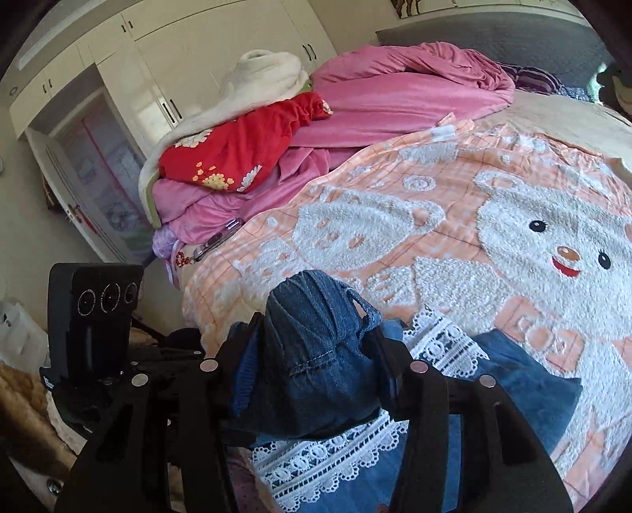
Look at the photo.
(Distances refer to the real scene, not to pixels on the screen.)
Pixel <464, 362> is how far from pixel <289, 446>? I'd say 14.9 cm.
Estimate the camera's range to pixel <190, 242>. Close to 64.3 cm.
For pixel <435, 137> and pixel <506, 341>, which is farther from the camera? Pixel <435, 137>.
I'd like the distance from the camera to pixel <455, 143>. 41.0 cm.
From this vantage point, how far off is pixel <464, 362>? The depth is 13.8 cm.
What is the distance between the camera and pixel <438, 316>? That's 16.4 cm.
the depth at pixel <289, 446>? The camera is 15.1 cm from pixel <289, 446>.
